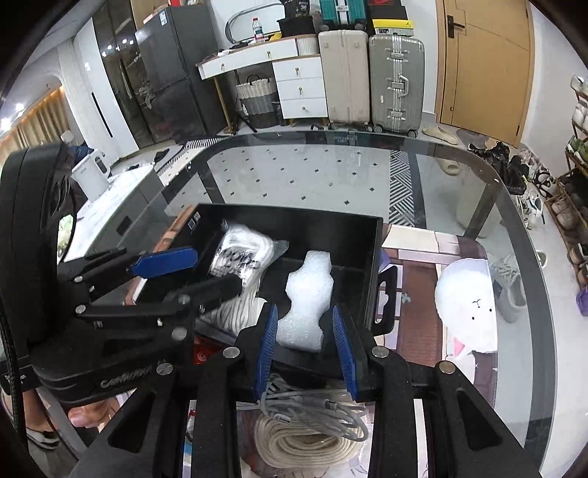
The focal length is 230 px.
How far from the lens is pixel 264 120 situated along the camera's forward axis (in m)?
1.597

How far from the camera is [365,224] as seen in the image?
169 mm

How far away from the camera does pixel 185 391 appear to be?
60 mm

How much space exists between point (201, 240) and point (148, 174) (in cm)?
80.2

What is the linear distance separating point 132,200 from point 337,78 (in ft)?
4.454

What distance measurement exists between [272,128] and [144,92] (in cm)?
154.6

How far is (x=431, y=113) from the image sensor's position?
1442 mm

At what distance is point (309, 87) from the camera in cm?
123.3

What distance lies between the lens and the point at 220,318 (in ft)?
0.574

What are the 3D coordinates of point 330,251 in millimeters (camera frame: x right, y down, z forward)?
(24, -3, 205)

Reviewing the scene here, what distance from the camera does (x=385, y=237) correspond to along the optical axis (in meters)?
0.244

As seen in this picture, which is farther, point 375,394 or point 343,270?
point 343,270

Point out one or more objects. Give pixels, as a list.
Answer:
- loose cord coil [304, 444]

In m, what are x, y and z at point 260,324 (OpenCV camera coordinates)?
(-0.021, 0.032, 0.099)

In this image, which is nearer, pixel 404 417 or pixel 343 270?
pixel 404 417

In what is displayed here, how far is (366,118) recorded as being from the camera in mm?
1307

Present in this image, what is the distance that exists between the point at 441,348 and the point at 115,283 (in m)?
0.267

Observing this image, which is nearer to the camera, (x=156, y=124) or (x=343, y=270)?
(x=343, y=270)
